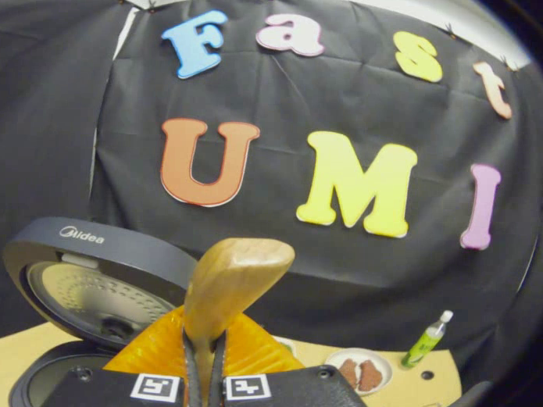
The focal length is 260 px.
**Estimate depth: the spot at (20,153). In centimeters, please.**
54.8 cm.

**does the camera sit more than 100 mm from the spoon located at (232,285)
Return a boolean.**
False

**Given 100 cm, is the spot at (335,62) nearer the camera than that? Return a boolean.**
True

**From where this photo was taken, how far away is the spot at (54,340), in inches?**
11.5 in.

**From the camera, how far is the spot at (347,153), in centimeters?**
72.7 cm.

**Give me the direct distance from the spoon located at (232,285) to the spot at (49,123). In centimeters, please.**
95.8 cm.

